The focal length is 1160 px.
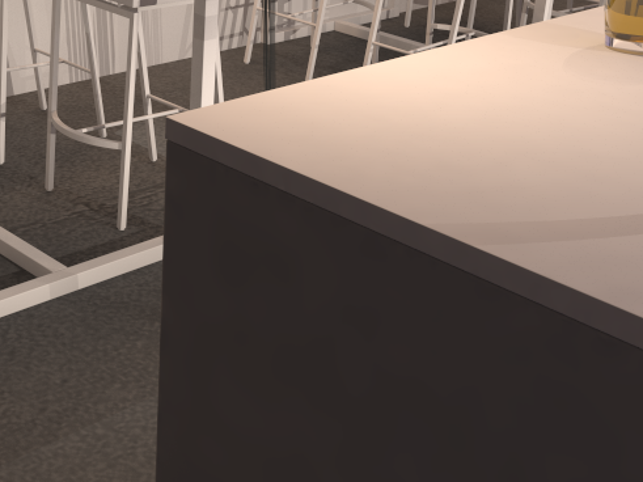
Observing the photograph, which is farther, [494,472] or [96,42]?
[96,42]

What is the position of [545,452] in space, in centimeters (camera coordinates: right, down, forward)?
(18, 17, 100)

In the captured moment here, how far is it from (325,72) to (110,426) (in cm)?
286

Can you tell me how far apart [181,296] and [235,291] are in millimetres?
93

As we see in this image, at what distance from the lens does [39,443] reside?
8.25 feet

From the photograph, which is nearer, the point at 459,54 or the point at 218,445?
the point at 218,445

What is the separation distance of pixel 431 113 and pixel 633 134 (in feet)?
0.71

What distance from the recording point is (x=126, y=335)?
9.69ft

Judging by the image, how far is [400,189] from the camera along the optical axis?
109 centimetres

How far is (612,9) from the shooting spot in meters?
1.57

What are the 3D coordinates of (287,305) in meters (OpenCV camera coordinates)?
(-0.03, 0.06, 1.17)

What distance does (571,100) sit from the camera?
4.52 ft

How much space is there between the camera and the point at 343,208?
1076mm

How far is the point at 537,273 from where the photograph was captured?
0.95 metres

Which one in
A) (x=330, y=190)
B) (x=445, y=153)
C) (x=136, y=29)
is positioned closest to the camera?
(x=330, y=190)

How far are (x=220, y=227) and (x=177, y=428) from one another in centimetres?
28

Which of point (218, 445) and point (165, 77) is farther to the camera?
point (165, 77)

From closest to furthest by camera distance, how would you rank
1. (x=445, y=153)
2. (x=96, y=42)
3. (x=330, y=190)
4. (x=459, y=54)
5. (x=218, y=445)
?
1. (x=330, y=190)
2. (x=445, y=153)
3. (x=218, y=445)
4. (x=459, y=54)
5. (x=96, y=42)

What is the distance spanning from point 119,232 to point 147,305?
1.52 feet

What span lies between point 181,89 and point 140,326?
1.98m

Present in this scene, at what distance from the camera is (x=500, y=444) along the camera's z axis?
1.03m

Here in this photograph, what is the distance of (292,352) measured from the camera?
118cm

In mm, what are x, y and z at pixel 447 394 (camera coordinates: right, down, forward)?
(109, 134, 1053)
